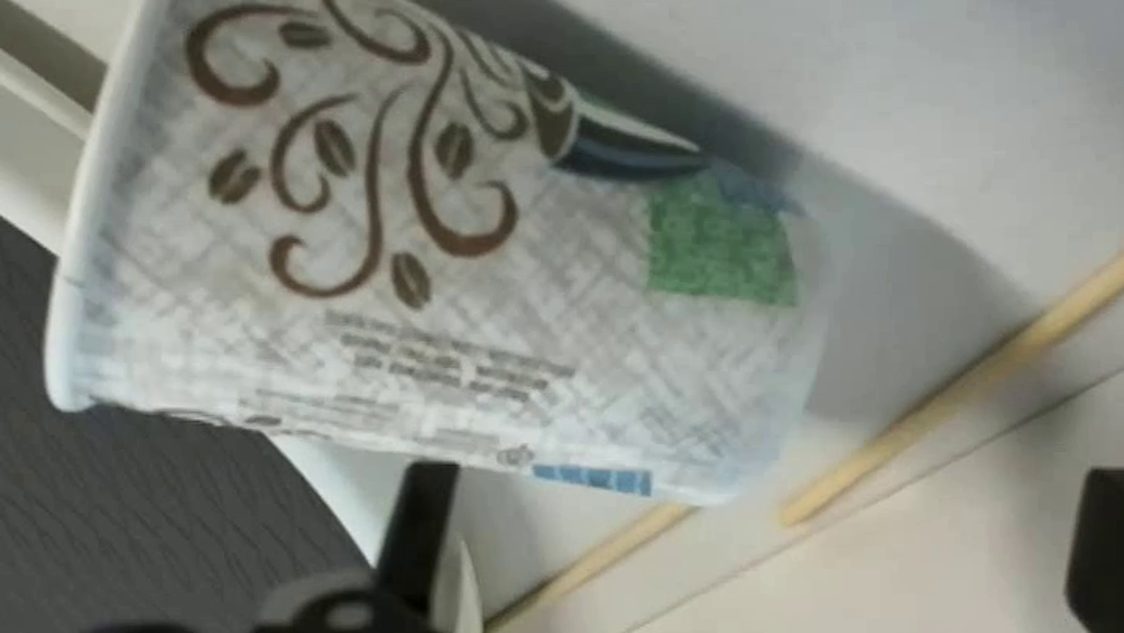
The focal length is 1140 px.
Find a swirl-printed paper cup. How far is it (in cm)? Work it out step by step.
Position in the image: (407, 259)
Opposite edges: (89, 144), (825, 267)
Size in the image = √((825 − 89)² + (267 − 144)²) = 746 px
Physical size ≈ 11.5 cm
Distance from the camera = focal length × physical size ÷ size in the image = 1140 × 11.5 ÷ 746 = 17.6 cm
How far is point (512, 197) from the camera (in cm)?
17.0
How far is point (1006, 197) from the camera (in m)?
0.214
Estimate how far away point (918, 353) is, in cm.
24.5
